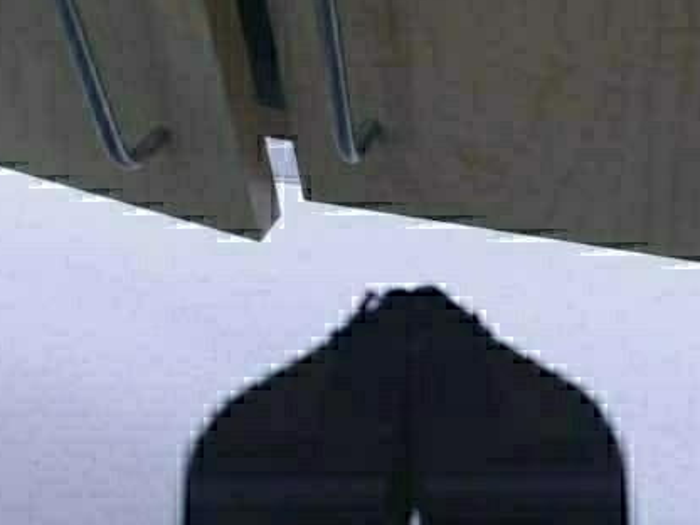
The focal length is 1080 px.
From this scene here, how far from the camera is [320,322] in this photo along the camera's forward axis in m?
0.809

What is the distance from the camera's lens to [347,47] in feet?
1.330

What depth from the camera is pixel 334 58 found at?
395 millimetres

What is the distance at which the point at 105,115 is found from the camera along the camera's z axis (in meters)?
0.453
